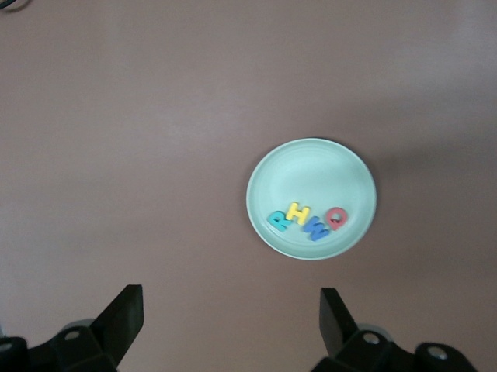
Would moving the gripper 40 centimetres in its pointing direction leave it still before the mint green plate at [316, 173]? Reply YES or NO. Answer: NO
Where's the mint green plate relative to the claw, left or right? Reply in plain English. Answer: Right, as far as I can tell.
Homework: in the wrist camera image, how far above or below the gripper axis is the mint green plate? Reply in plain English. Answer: Moving 5.8 centimetres up aligns it.
